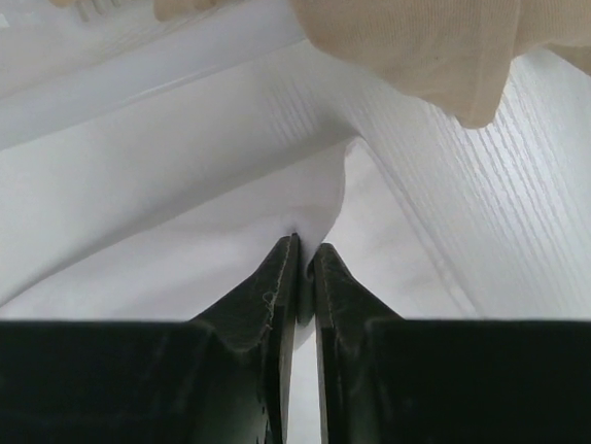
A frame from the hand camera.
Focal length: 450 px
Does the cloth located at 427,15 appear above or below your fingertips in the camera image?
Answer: above
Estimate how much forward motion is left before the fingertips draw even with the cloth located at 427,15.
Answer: 0.9 in
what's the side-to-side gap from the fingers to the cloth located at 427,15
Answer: right 1.2 in
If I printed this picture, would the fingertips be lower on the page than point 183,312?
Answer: no
